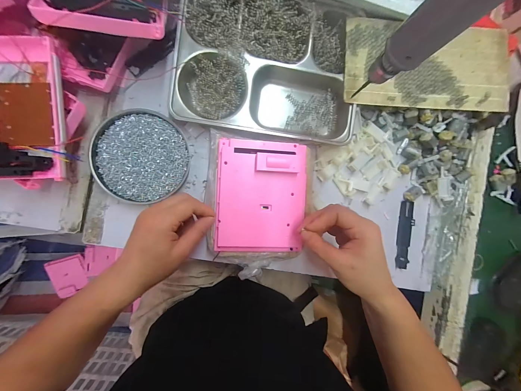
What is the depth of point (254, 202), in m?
0.298
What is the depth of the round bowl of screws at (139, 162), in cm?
33.0
